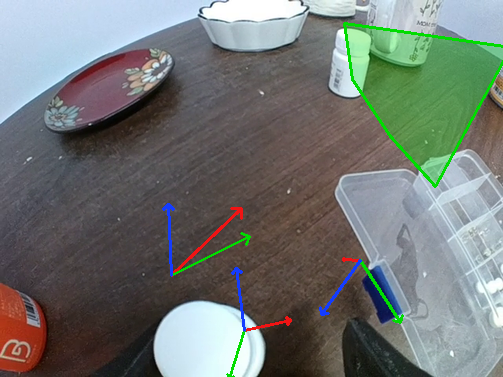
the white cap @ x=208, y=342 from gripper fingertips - 33 millimeters
